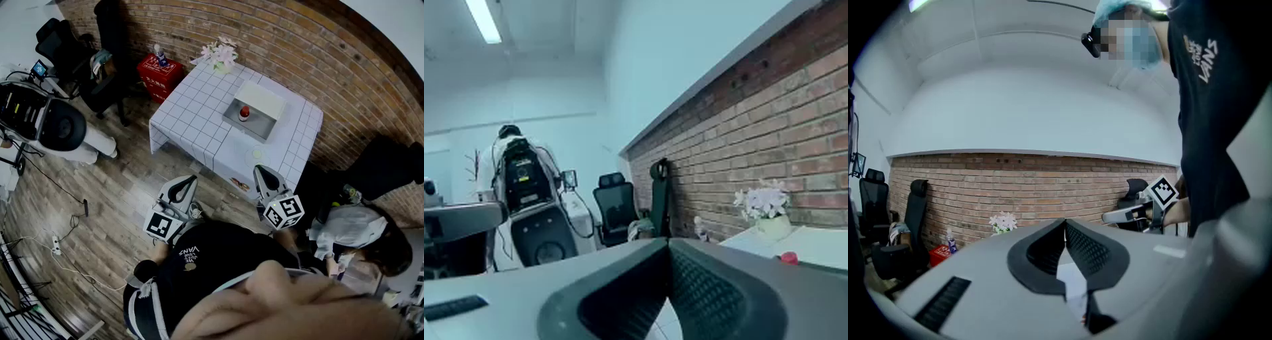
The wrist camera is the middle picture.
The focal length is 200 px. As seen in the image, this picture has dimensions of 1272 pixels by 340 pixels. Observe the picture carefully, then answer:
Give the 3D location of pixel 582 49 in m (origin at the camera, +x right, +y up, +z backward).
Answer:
(-0.867, 1.804, -2.803)

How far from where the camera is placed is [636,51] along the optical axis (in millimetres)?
1500

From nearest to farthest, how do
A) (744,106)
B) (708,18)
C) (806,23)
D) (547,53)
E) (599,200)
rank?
(806,23), (708,18), (744,106), (599,200), (547,53)

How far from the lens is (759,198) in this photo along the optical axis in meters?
0.604

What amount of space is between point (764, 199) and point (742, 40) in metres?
0.538

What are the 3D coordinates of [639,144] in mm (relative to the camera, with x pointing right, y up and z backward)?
(36, 286, -2332)

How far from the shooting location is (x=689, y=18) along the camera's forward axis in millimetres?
766

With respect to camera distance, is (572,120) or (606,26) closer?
(606,26)

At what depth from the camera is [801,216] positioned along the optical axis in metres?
0.612

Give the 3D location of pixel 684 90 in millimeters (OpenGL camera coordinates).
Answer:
(238, 399, -959)

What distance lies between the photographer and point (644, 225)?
1660 mm

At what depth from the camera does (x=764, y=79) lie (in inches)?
25.10

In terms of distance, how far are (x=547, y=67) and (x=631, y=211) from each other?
248.2cm

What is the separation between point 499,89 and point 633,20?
94.34 inches

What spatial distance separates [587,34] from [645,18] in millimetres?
1691

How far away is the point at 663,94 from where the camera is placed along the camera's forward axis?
1.185 metres

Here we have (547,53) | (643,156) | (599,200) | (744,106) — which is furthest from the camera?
(547,53)

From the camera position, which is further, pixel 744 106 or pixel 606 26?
pixel 606 26

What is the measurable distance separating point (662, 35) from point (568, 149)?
7.197 ft

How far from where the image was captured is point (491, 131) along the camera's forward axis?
265.4 cm

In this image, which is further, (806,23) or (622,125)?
(622,125)

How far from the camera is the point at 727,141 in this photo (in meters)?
0.931

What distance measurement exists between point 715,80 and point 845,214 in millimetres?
796
